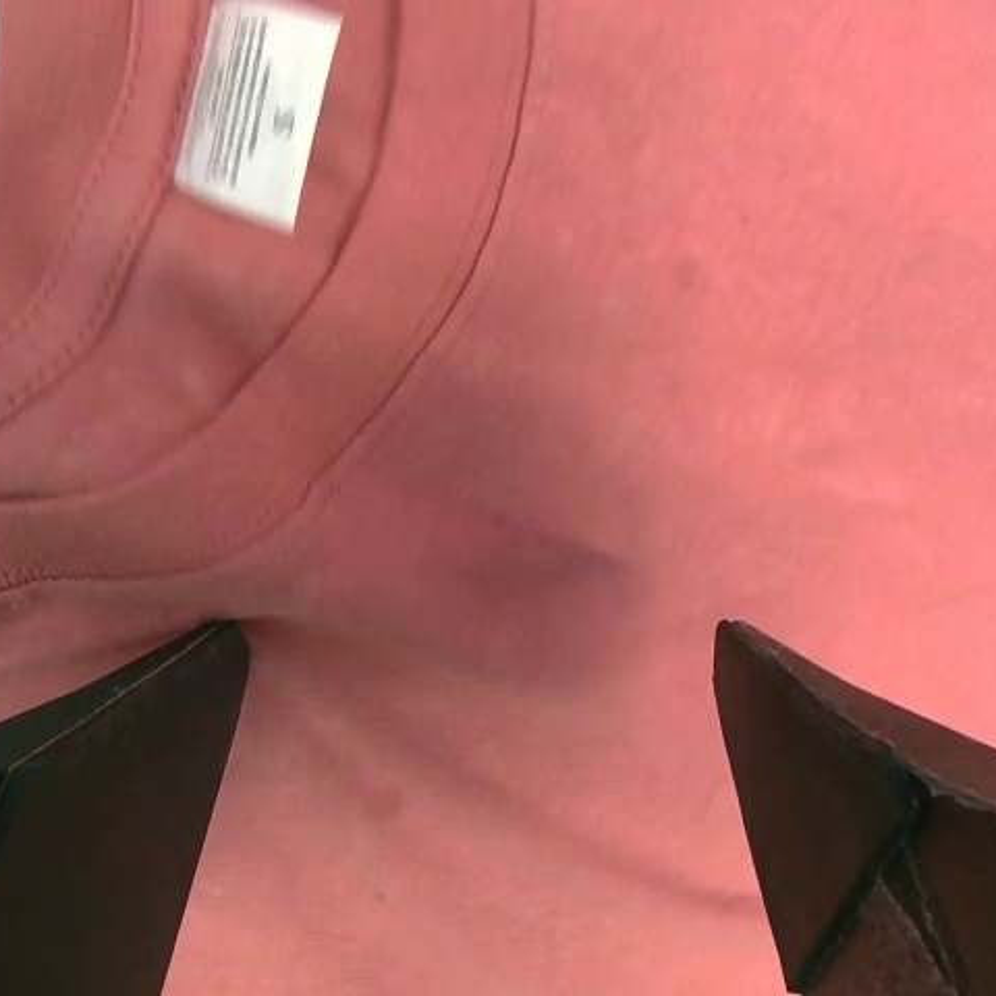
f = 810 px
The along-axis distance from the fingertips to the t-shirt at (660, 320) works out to 2.3 in.
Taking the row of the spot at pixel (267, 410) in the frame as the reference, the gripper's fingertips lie below it.
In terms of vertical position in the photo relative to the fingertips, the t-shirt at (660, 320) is further up.
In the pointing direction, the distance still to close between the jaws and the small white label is 2.2 in.
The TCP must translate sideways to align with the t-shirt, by 1.5 in to the right.
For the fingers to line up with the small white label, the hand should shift 1.2 in to the left.
